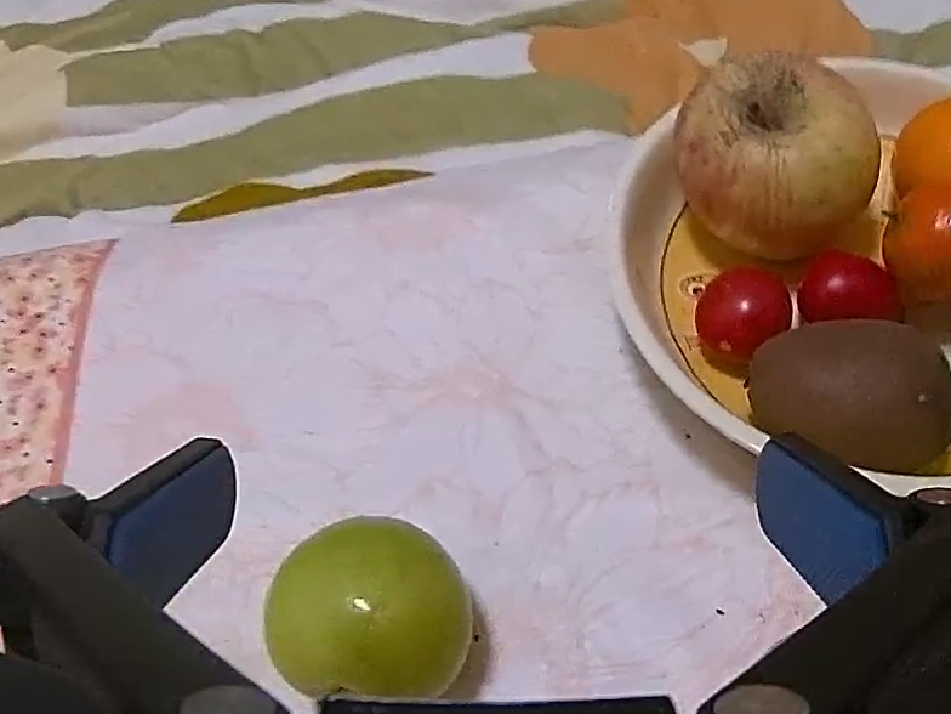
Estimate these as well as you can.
Q1. Tell me if the large apple at [776, 148] would slide into a 3 cm opening without touching the sides. (Y/N)
A1. N

Q2. Work out whether the green apple at [365, 608] or the large apple at [776, 148] is the more distant one. Answer in a sentence.
A2. Between the green apple at [365, 608] and the large apple at [776, 148], the object deeper in the scene is the large apple.

Q3. distance camera the orange at [924, 251]
Answer in a sentence.
A3. The estimated depth of the orange at [924, 251] from the camera is 26.5 cm.

